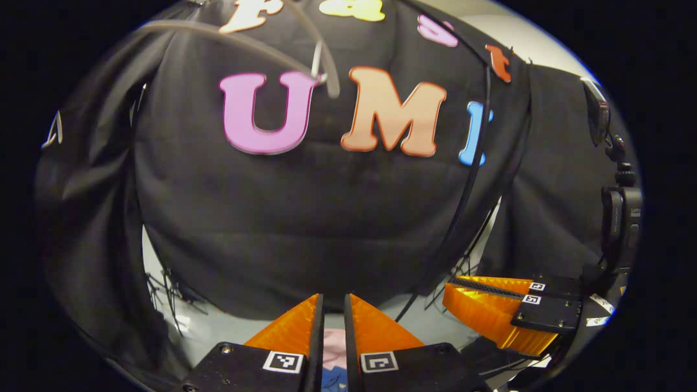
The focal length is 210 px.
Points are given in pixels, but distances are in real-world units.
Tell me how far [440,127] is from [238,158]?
2.223 feet

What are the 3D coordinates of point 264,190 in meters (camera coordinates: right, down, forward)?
(-0.250, -0.022, 0.576)

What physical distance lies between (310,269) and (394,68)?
835 mm

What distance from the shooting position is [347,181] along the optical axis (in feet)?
2.074

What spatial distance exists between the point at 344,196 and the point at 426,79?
535 mm

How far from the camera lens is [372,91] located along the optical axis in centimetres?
52.4

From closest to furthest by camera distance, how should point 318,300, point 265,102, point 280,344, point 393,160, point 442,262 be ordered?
point 280,344 < point 318,300 < point 265,102 < point 393,160 < point 442,262

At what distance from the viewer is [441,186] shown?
0.758 metres

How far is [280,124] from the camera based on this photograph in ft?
1.730

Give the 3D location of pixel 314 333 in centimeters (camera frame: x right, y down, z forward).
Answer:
(-1.6, 8.0, 8.3)

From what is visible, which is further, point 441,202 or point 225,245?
point 441,202

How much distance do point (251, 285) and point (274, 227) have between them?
0.329m

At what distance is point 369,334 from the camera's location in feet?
0.268

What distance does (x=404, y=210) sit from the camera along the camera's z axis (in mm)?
743

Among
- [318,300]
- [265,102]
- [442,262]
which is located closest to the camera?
[318,300]

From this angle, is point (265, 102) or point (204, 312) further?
point (204, 312)

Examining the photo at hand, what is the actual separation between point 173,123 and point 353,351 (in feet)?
2.519

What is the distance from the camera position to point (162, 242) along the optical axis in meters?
0.525

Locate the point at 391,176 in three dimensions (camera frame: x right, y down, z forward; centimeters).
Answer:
(14.4, -7.6, 67.5)

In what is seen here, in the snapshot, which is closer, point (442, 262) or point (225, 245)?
point (225, 245)

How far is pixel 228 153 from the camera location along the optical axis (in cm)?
51.8

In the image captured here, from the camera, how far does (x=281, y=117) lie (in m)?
0.520

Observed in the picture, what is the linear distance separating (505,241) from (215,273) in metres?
1.295
